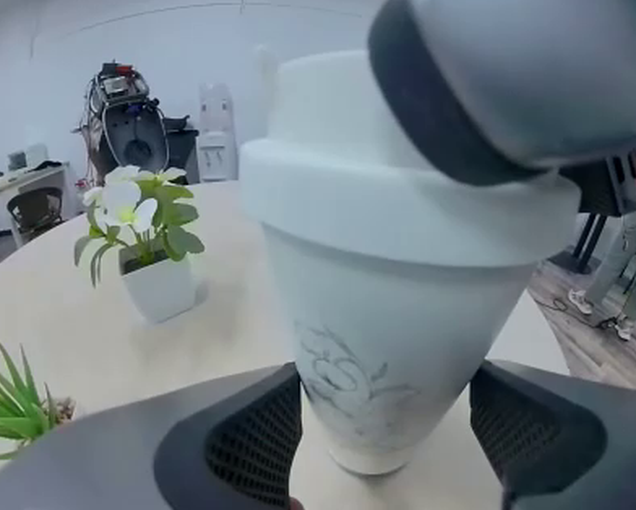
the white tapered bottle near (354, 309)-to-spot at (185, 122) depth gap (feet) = 6.6
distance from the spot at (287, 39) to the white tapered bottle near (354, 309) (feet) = 9.4
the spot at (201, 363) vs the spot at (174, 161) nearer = spot at (201, 363)
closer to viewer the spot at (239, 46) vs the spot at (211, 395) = spot at (211, 395)
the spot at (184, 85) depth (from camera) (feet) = 6.6
